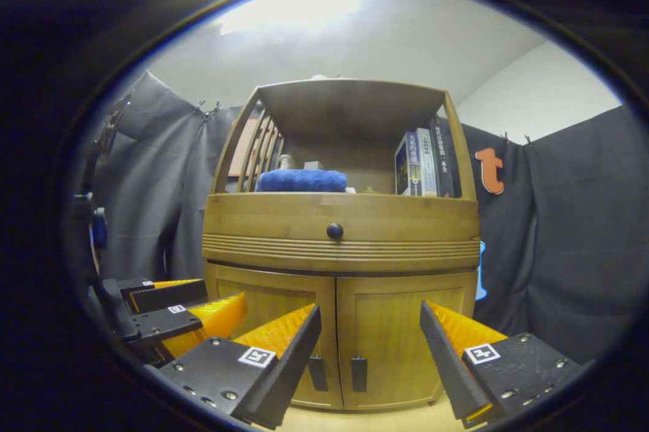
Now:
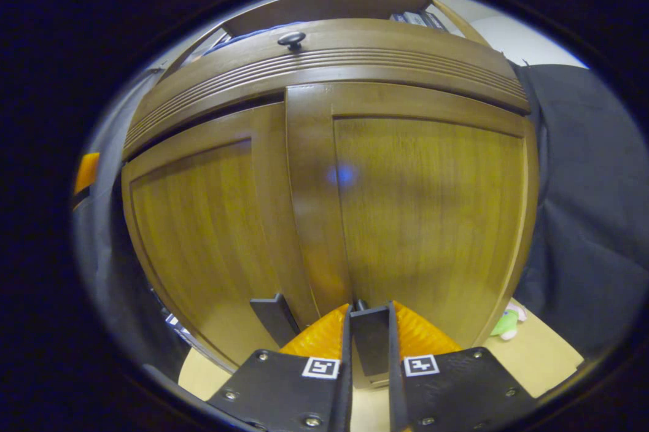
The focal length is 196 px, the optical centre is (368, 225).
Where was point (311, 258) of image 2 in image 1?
[341, 342]
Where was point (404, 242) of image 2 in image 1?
[380, 339]
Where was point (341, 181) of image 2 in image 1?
[357, 318]
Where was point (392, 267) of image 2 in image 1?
[374, 348]
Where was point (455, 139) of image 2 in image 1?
[407, 301]
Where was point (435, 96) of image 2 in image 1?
[401, 283]
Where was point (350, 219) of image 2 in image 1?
[359, 330]
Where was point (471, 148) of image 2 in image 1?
[415, 304]
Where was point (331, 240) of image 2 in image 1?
[351, 337]
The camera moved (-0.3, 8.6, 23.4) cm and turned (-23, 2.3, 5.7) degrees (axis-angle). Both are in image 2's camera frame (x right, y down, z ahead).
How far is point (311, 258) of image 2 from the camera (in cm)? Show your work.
Match in image 1: (341, 342)
Lens distortion: too large to triangulate
Estimated depth: about 14.0 cm
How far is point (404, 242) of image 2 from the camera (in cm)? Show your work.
Match in image 1: (380, 339)
Lens distortion: too large to triangulate
Estimated depth: about 15.1 cm
